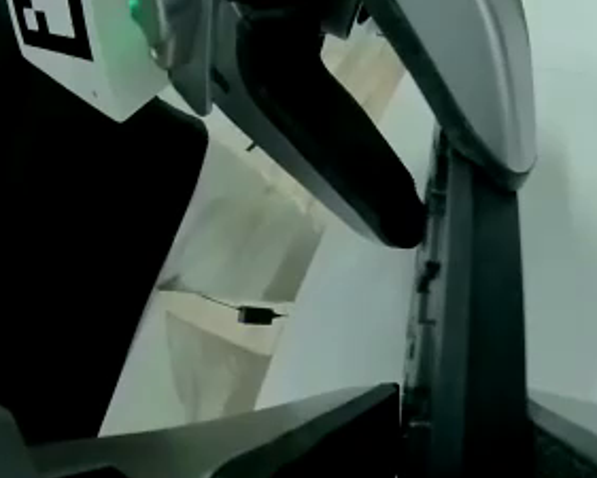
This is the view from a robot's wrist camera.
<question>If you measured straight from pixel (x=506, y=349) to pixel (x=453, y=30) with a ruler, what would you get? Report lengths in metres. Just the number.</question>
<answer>0.075</answer>
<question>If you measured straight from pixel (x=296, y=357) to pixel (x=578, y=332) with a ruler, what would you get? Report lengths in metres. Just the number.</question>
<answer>0.178</answer>
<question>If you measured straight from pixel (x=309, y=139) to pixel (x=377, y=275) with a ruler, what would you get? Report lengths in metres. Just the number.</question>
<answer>0.123</answer>
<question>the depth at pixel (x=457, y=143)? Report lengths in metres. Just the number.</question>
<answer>0.069</answer>
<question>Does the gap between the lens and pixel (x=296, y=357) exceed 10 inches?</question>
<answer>no</answer>
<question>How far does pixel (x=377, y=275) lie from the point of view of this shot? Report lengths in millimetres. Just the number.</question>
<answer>210</answer>
